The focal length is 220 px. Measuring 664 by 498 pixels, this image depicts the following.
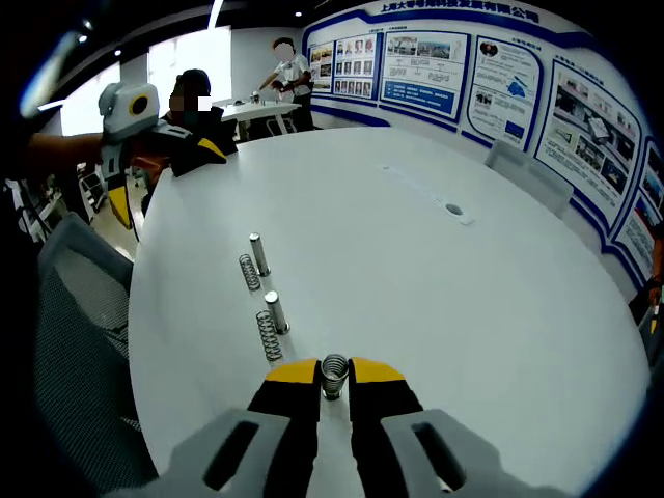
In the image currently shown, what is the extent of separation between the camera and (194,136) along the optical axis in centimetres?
21.3

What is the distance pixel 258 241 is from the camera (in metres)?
0.223

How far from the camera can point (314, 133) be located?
2.554 ft

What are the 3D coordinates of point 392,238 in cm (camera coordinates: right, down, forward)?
(8.5, -2.8, 32.2)

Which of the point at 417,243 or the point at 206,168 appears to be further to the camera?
the point at 206,168

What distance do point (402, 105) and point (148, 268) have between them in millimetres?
2819

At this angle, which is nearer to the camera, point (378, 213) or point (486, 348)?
point (486, 348)

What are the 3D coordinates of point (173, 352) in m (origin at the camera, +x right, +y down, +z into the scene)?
(-0.175, 0.103, 0.172)

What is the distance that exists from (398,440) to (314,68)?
4.751 metres

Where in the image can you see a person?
(288, 67)

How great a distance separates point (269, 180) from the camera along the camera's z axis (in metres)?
0.451

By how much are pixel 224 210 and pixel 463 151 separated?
2.262 metres

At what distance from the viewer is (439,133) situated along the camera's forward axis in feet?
6.199

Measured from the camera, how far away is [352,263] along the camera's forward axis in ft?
0.923

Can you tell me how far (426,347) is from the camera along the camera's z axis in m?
0.200

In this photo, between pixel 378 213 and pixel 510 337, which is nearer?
pixel 510 337

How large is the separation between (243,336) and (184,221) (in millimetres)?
278

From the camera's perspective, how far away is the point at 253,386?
16.4 centimetres
